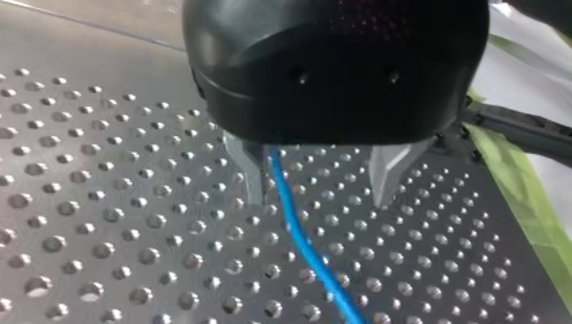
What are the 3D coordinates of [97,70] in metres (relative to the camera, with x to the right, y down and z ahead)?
(-0.124, -0.067, 0.264)

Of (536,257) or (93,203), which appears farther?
(536,257)

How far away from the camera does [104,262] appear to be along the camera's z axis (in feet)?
0.599

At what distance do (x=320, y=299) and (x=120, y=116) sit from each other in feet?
0.515

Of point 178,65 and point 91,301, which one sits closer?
point 91,301

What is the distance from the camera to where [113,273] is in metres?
0.181

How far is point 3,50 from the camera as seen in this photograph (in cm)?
24.6

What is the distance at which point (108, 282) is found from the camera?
0.582ft

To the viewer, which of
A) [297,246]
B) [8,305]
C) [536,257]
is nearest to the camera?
[8,305]

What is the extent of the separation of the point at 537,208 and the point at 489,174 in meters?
0.046

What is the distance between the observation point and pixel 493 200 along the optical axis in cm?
32.4

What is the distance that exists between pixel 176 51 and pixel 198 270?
18.2 centimetres

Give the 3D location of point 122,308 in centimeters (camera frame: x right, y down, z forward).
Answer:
(-7.1, 5.6, 17.2)

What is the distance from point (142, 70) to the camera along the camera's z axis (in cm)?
27.9

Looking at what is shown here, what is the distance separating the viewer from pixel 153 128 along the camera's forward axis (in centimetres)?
24.7

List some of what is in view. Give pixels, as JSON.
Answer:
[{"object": "blue cable", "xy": [300, 239]}]

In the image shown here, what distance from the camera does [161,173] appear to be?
0.226 metres

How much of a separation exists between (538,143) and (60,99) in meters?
0.437
